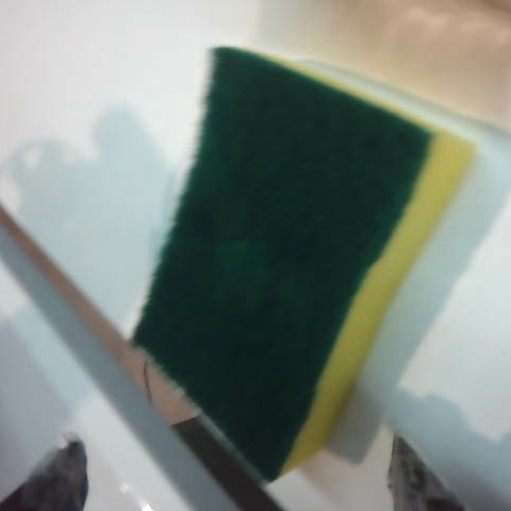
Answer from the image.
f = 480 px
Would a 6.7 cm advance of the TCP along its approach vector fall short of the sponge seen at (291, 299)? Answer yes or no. No.
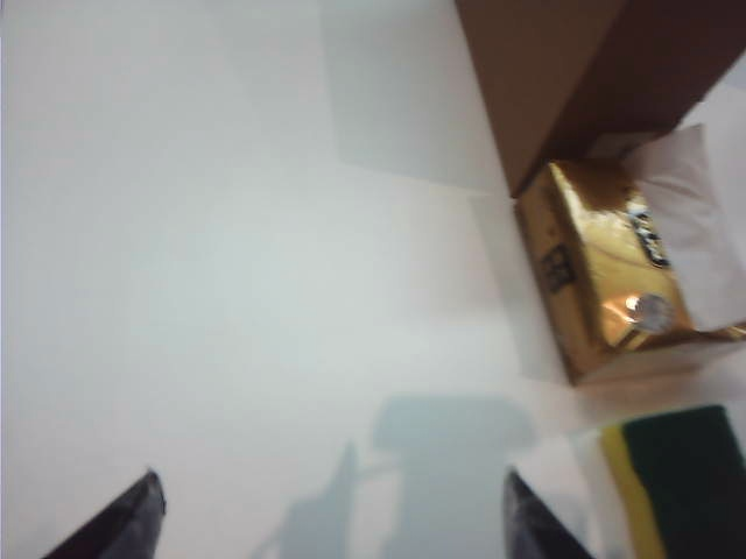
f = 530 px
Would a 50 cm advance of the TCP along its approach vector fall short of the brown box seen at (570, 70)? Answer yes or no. No.
